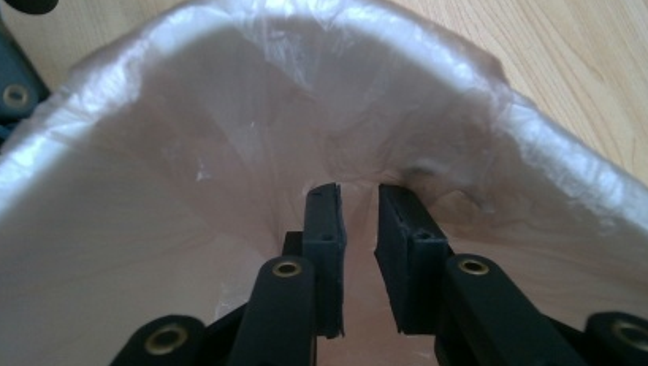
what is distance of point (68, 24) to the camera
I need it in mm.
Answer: 224 mm
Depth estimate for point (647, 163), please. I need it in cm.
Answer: 22.0 cm
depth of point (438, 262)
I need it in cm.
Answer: 7.3 cm
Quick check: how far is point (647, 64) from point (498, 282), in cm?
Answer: 27.1 cm
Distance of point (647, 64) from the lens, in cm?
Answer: 23.1 cm
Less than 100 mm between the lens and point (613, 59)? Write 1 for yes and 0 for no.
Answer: 0
